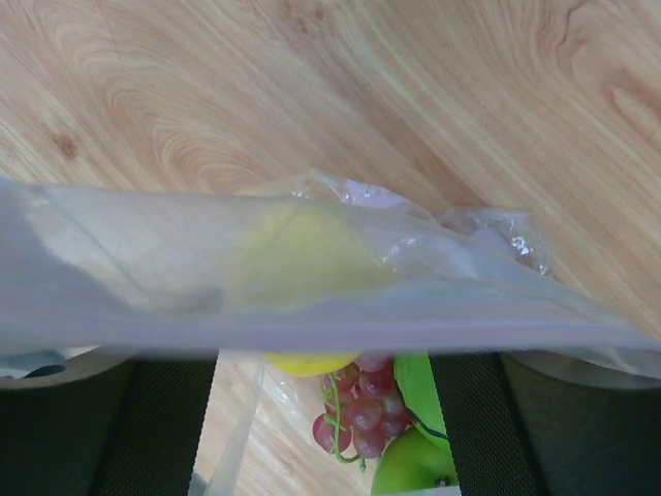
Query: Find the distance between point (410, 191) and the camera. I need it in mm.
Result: 228 mm
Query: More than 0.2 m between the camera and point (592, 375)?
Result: no
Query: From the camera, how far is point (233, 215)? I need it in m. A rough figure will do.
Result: 0.24 m
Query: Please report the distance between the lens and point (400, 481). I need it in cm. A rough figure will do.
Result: 21 cm
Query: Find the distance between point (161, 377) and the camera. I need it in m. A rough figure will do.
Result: 0.10 m
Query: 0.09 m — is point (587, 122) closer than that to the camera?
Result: no
